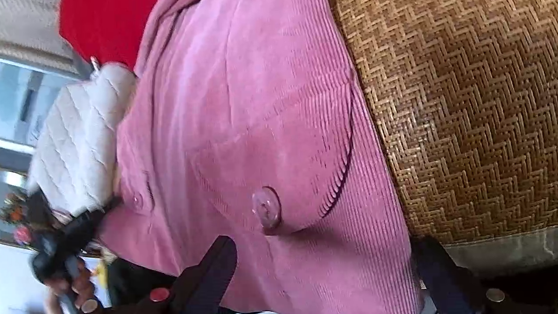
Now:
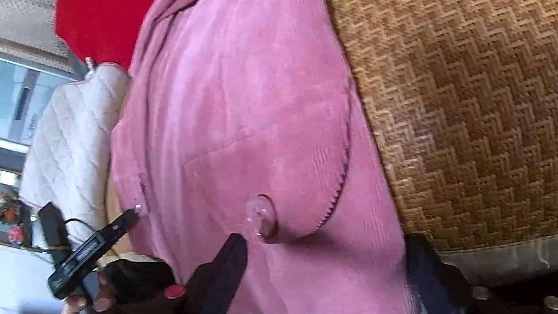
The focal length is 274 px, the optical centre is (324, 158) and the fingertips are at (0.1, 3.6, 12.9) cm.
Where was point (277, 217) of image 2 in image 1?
[280, 209]
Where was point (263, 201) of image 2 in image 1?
[267, 193]
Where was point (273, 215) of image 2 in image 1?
[277, 206]
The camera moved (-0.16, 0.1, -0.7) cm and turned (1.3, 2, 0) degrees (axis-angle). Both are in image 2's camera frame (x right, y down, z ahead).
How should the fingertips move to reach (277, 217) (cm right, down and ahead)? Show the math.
Same point in image 1: (280, 209)
Lens distortion: small
With the camera's turn undone = (280, 209) rotated by (-1.3, -2, 0) degrees = (270, 216)
Parallax in x = 270 - 277 = -7 px, too small to triangulate
Depth by eye ≈ 12.1 cm
Right of the camera = (x - centre x) · depth / focal length = (277 - 324) · 12.1 / 274 = -2.1 cm
Down from the camera = (y - centre y) · depth / focal length = (217 - 158) · 12.1 / 274 = 2.6 cm
From the fingertips = (right, down, depth) - fingertips = (-2.1, 2.6, 12.1) - (0.1, 3.6, 12.9) = (-2.2, -1.0, -0.8) cm
Is that point where the fingertips would close? maybe
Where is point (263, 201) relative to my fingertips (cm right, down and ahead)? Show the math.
Same point in image 1: (267, 193)
Lens distortion: small
With the camera's turn undone = (267, 193) rotated by (-1.3, -2, 0) degrees = (257, 200)
Parallax in x = 257 - 263 = -6 px, too small to triangulate
Depth by eye ≈ 12.4 cm
Right of the camera = (x - centre x) · depth / focal length = (263 - 324) · 12.4 / 274 = -2.8 cm
Down from the camera = (y - centre y) · depth / focal length = (201 - 158) · 12.4 / 274 = 1.9 cm
From the fingertips = (right, down, depth) - fingertips = (-2.8, 1.9, 12.4) - (0.1, 3.6, 12.9) = (-2.9, -1.7, -0.5) cm
Is that point where the fingertips would close? maybe
